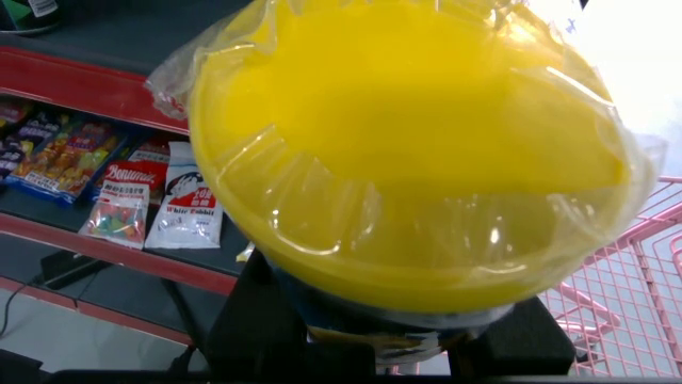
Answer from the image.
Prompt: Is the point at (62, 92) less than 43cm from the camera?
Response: yes

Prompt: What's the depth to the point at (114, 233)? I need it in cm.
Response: Measured from the camera, the point at (114, 233) is 64.8cm away.

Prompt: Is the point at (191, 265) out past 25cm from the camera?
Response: yes

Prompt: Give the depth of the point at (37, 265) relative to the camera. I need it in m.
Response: The point at (37, 265) is at a depth of 1.002m.

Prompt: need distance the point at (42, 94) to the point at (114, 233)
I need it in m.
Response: The point at (114, 233) lies at a distance from the point at (42, 94) of about 0.416m.

